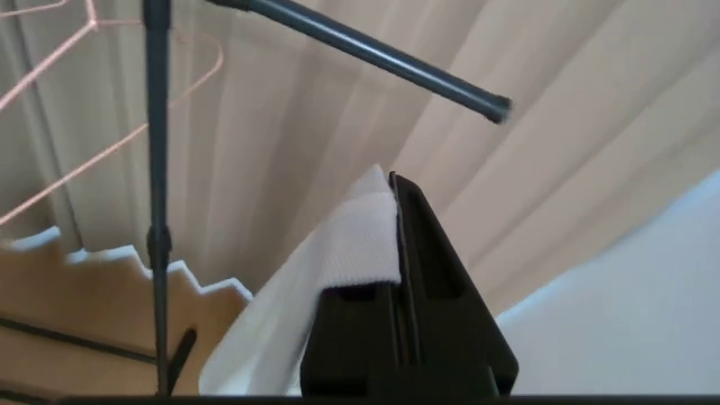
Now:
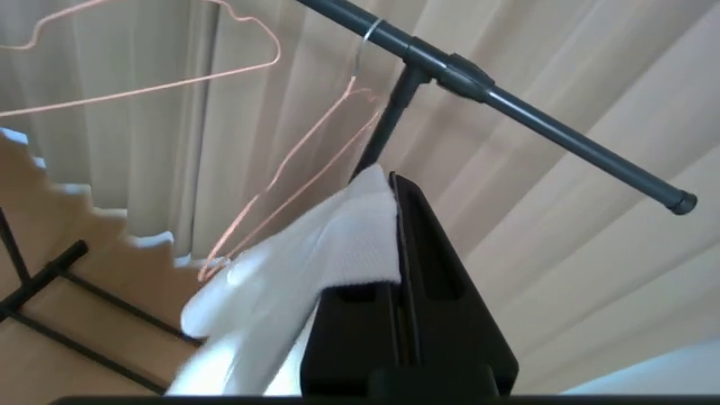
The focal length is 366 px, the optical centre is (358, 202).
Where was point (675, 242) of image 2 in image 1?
[560, 163]
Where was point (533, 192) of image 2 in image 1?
[418, 131]
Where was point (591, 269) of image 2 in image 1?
[491, 203]
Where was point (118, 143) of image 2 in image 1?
out of view
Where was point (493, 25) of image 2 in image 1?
out of view
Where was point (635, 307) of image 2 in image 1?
[538, 234]
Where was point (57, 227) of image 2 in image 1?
out of view
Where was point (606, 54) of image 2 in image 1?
out of view
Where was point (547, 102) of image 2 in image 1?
[407, 28]
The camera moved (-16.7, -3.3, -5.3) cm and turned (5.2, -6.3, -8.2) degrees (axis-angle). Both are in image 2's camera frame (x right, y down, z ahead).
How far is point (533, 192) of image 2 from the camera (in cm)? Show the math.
In image 1: (418, 131)
Lens distortion: small
Corrected for the turn = (418, 131) rotated by (-5.2, 6.3, 8.2) degrees = (466, 176)
Parallax in x = 466 - 533 = -67 px
Pixels from centre = 466 - 358 = 108 px
Depth = (focal length * move right - pixels from centre * move ahead) / parallax = (366 * (-16.7) - 108 * (-5.3)) / (-67) = (-6112.2 - (-572.4)) / (-67) = -5539.8 / (-67) = 82.7 cm
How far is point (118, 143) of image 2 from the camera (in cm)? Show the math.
In image 1: out of view, so can't triangulate
Depth ~ 117.7 cm
